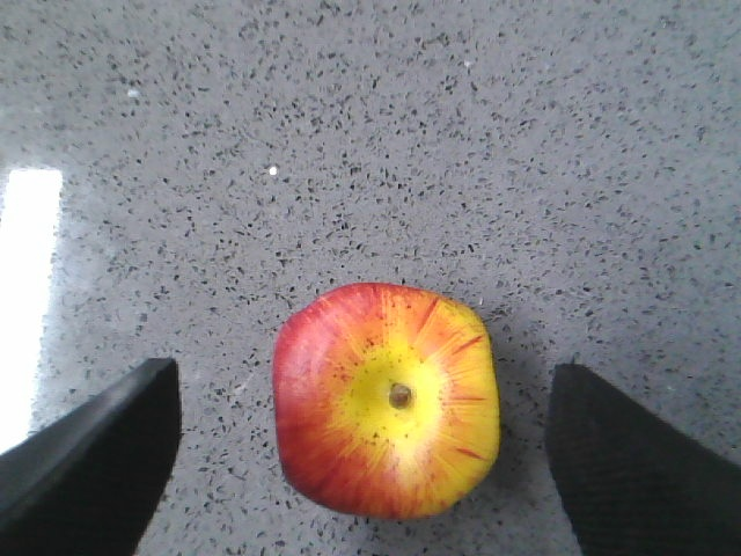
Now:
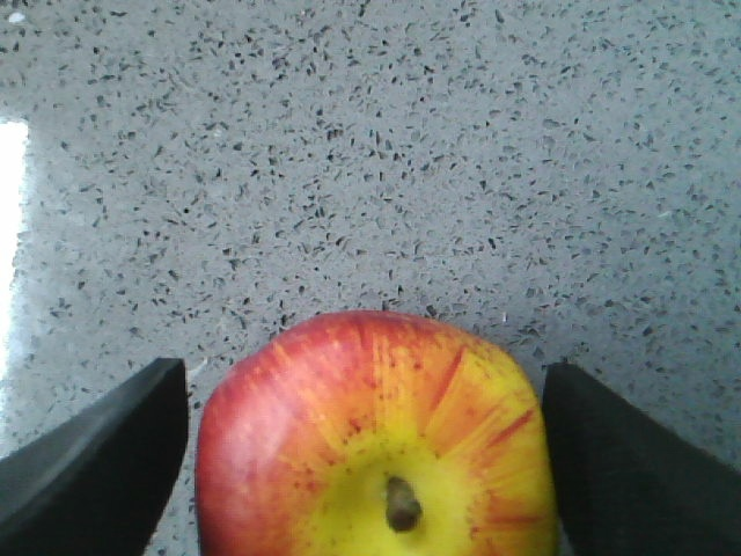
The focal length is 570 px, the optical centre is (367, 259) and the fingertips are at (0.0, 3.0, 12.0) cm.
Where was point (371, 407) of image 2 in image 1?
[380, 330]
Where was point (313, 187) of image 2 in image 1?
[340, 208]
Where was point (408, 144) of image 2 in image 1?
[408, 177]
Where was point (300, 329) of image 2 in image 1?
[336, 289]
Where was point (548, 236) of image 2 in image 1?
[512, 243]
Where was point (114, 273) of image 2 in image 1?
[199, 269]
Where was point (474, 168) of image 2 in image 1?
[456, 194]
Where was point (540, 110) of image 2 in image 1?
[505, 152]
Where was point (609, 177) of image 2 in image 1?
[557, 200]
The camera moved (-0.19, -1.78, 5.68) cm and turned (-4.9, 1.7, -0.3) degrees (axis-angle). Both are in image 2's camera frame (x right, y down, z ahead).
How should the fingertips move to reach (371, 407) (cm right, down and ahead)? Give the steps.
In image 1: (380, 330)
Lens distortion: small
With the camera's turn undone = (380, 330) rotated by (4.9, -1.7, 0.3) degrees = (363, 281)
Parallax in y = 281 − 407 = -126 px
Pixels from centre = 281 − 259 = 22 px
Depth = (focal length × move down − pixels from centre × move ahead) / parallax = (570 × (-1.78) − 22 × 5.68) / (-126) = (-1014.6 − 124.96) / (-126) = -1139.56 / (-126) = 9.0 cm
Right of the camera = (x − centre x) × depth / focal length = (371 − 367) × 9.0 / 570 = 0.1 cm
Down from the camera = (y − centre y) × depth / focal length = (407 − 259) × 9.0 / 570 = 2.3 cm
Offset = (right, down, depth) − fingertips = (0.1, 2.3, 9.0) − (0.0, 3.0, 12.0) = (0.1, -0.7, -3.0) cm
If I closed now, would that point be between the fingertips? maybe
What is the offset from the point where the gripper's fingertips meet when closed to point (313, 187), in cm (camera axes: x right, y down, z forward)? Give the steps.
In image 1: (340, 208)
Lens distortion: small
With the camera's turn undone = (340, 208) rotated by (4.9, -1.7, 0.3) degrees = (323, 158)
Parallax in y = 158 − 187 = -29 px
Pixels from centre = 158 − 259 = -101 px
Depth = (focal length × move down − pixels from centre × move ahead) / parallax = (570 × (-1.78) − (-101) × 5.68) / (-29) = (-1014.6 − (-573.68)) / (-29) = -440.92 / (-29) = 15.2 cm
Right of the camera = (x − centre x) × depth / focal length = (313 − 367) × 15.2 / 570 = -1.4 cm
Down from the camera = (y − centre y) × depth / focal length = (187 − 259) × 15.2 / 570 = -1.9 cm
Offset = (right, down, depth) − fingertips = (-1.4, -1.9, 15.2) − (0.0, 3.0, 12.0) = (-1.4, -4.9, 3.2) cm
If I closed now, would that point be between the fingertips? no
